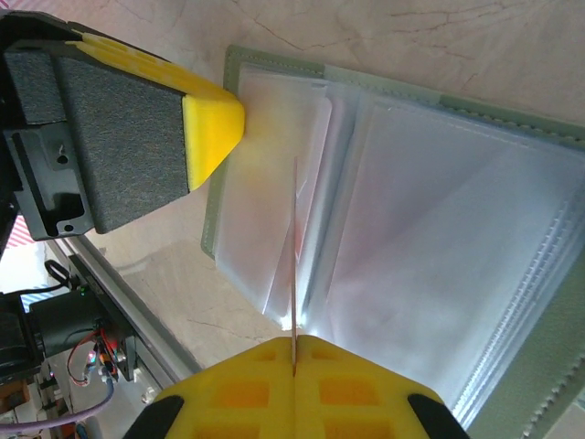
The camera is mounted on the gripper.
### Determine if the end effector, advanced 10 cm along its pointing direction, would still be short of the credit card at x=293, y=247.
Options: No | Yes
No

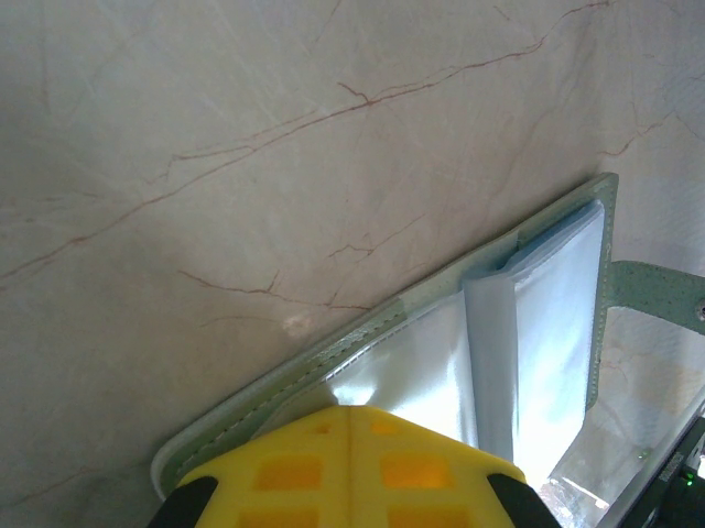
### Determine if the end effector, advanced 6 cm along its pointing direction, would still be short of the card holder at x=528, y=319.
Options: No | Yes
No

